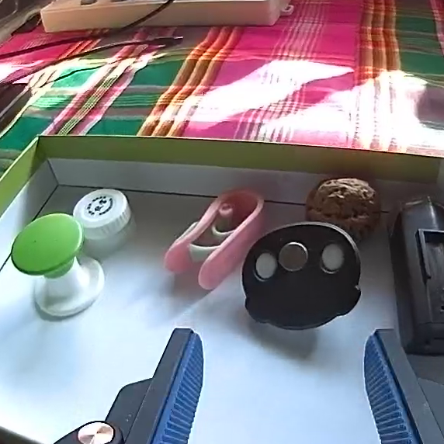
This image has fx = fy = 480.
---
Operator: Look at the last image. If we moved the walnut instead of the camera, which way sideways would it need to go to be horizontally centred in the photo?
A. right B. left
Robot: B. left
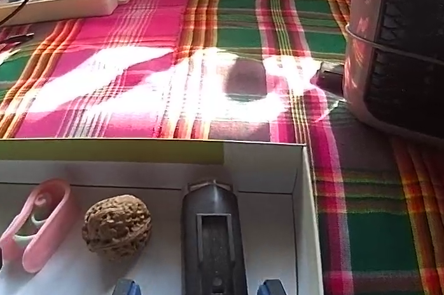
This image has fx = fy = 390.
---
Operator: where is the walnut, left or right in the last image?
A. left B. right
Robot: A. left
